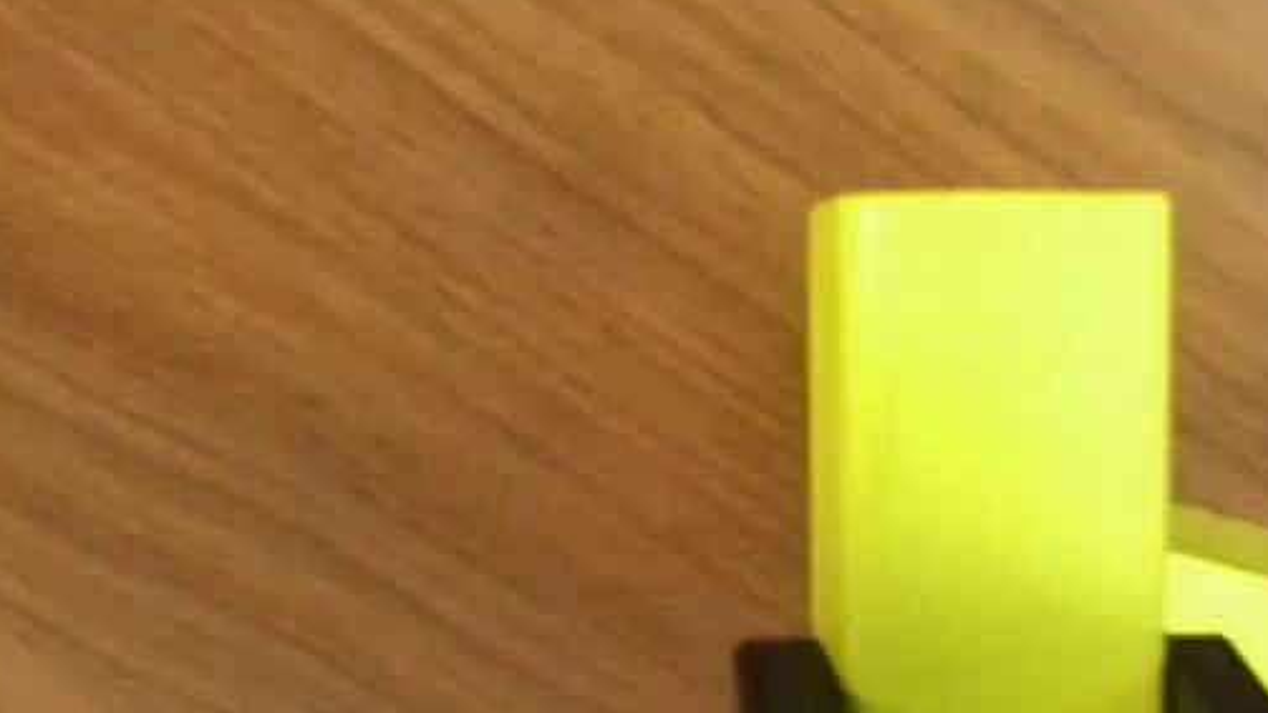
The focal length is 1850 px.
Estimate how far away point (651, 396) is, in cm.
24.4
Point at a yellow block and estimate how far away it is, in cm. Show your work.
Pixel: (984, 293)
Opposite edges: (812, 546), (1165, 546)
Size in the image = 1165 - 812 = 353 px
Actual size ≈ 3.0 cm
Distance = focal length · actual size / size in the image = 1850 · 3.0 / 353 = 15.7 cm
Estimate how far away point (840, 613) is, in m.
0.156
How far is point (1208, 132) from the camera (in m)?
0.231
